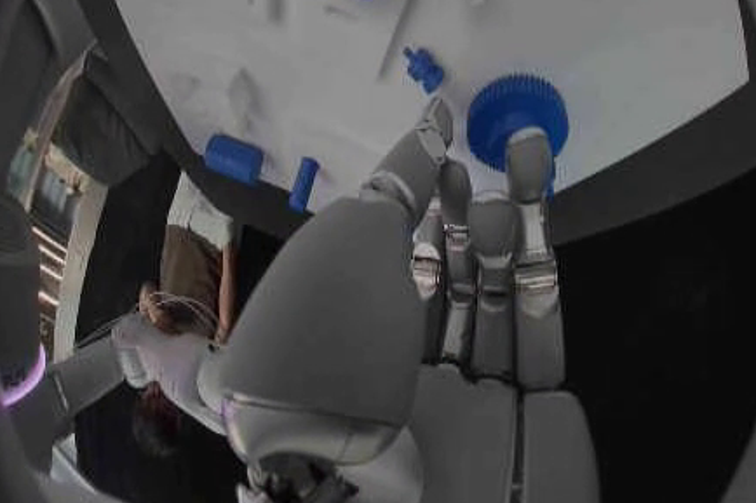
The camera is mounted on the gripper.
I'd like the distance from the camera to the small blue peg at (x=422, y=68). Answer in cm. 10.5 cm
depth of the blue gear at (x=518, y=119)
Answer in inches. 4.2 in
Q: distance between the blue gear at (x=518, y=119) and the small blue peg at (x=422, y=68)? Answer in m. 0.053 m
